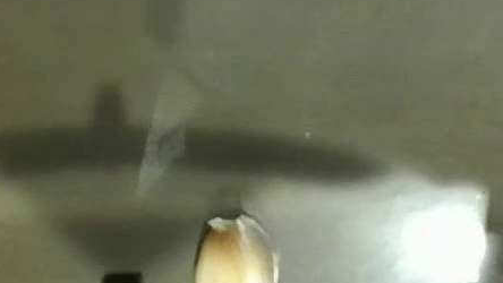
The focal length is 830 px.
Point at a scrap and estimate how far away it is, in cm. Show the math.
Position in the image: (236, 273)
Opposite edges: (192, 265), (278, 282)
Size in pixels = sqrt((278 - 192)**2 + (282 - 265)**2) = 88 px
Real size ~ 2.2 cm
Distance = focal length * real size / size in pixels = 830 * 2.2 / 88 = 20.8 cm
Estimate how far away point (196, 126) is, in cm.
20.7
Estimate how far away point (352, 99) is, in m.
0.199
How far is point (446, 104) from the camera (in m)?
0.195
